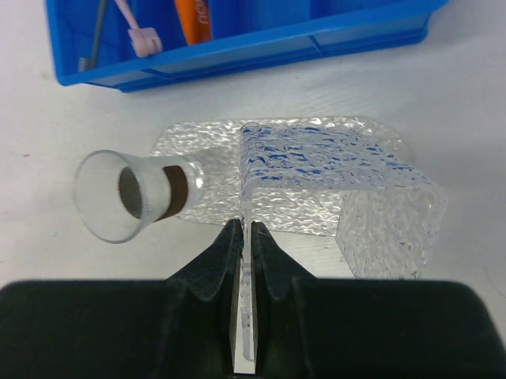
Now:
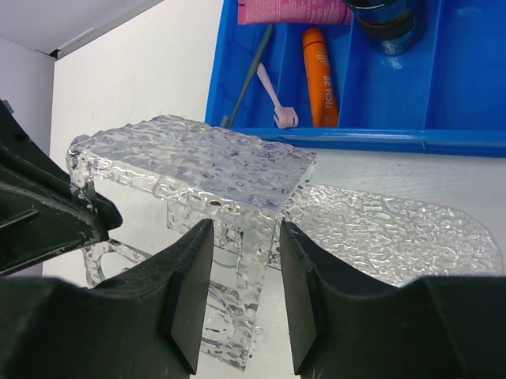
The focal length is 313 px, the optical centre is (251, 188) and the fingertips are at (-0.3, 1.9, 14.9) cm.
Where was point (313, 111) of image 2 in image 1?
[185, 31]
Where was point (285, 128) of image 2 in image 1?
[148, 56]
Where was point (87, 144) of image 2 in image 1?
out of view
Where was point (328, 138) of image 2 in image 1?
[208, 60]
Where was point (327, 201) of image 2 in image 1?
[229, 138]
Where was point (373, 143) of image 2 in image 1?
[264, 57]
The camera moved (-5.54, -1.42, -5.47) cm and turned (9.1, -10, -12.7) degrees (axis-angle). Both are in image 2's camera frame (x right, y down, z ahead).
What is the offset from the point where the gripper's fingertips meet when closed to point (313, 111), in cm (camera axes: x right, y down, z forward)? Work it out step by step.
Same point in image 1: (185, 31)
Lens distortion: small
Without the rotation = (185, 31) rotated by (-9.1, 10, 12.7) degrees = (271, 86)
Disparity in x = 271 − 313 = -42 px
Pixels from centre = 271 − 251 = 20 px
Depth = (focal length × move right − pixels from centre × move ahead) ÷ disparity = (313 × (-5.54) − 20 × (-5.47)) ÷ (-42) = (-1734.02 − (-109.4)) ÷ (-42) = -1624.62 ÷ (-42) = 38.7 cm
Right of the camera = (x − centre x) × depth ÷ focal length = (313 − 251) × 38.7 ÷ 313 = 7.7 cm
Down from the camera = (y − centre y) × depth ÷ focal length = (111 − 188) × 38.7 ÷ 313 = -9.5 cm
From the fingertips = (right, down, depth) − fingertips = (7.7, -9.5, 38.7) − (-0.3, 1.9, 14.9) = (8.0, -11.4, 23.8) cm
Would closing now pinch that exact spot? no
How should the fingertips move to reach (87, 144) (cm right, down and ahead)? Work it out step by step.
Same point in image 1: out of view, so can't triangulate
Estimated depth ≈ 14.4 cm
Right of the camera = (x − centre x) × depth ÷ focal length = (87 − 251) × 14.4 ÷ 313 = -7.5 cm
Down from the camera = (y − centre y) × depth ÷ focal length = (144 − 188) × 14.4 ÷ 313 = -2.0 cm
From the fingertips = (right, down, depth) − fingertips = (-7.5, -2.0, 14.4) − (-0.3, 1.9, 14.9) = (-7.2, -3.9, -0.5) cm
Would closing now pinch that exact spot? no
